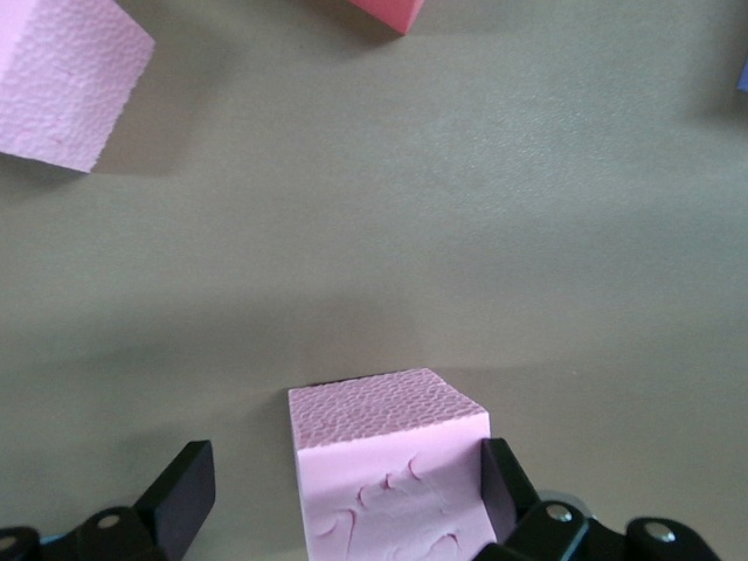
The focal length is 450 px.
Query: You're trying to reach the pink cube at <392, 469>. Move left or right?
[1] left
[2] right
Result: [2]
